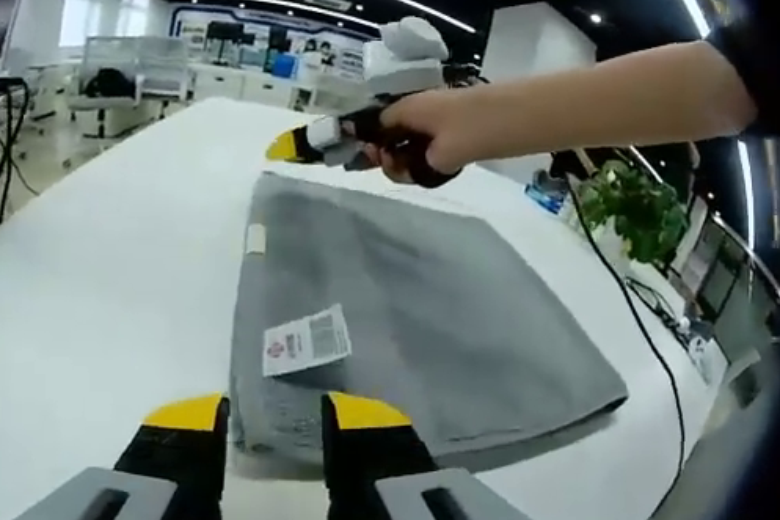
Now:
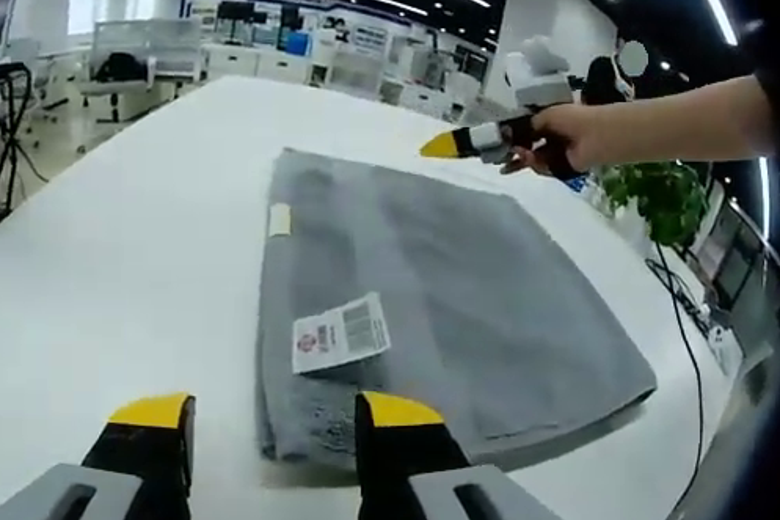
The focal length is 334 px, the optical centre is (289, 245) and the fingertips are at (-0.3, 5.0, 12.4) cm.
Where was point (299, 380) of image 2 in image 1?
[269, 383]
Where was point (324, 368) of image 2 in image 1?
[290, 372]
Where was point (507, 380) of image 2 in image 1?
[469, 387]
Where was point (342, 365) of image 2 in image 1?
[307, 369]
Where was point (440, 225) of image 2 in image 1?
[409, 244]
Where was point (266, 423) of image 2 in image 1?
[238, 421]
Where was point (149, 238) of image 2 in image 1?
[135, 250]
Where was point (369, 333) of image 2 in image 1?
[332, 341]
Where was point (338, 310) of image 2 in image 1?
[304, 320]
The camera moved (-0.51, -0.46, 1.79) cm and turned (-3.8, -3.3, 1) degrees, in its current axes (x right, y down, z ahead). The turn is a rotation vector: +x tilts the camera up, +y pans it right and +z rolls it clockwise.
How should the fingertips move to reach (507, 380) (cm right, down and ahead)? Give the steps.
Match in image 1: (469, 387)
Lens distortion: too large to triangulate
Estimated depth ≈ 16.2 cm
Right of the camera ≈ 13.5 cm
Down from the camera ≈ 8.4 cm
Offset = (right, down, depth) − fingertips = (13.5, 8.4, 16.2) − (-0.3, 5.0, 12.4) = (13.8, 3.4, 3.8) cm
If I closed now, would that point be between the fingertips? no
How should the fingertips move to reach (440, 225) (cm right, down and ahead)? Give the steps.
Match in image 1: (409, 244)
Lens distortion: small
Without the rotation = (409, 244) rotated by (3.8, 3.3, -1) degrees = (431, 219)
Shift in x = 431 − 440 = -9 px, too small to triangulate
Estimated depth ≈ 31.5 cm
Right of the camera ≈ 15.3 cm
Down from the camera ≈ -2.1 cm
Offset = (right, down, depth) − fingertips = (15.3, -2.1, 31.5) − (-0.3, 5.0, 12.4) = (15.6, -7.1, 19.1) cm
If I closed now, would that point be between the fingertips? no
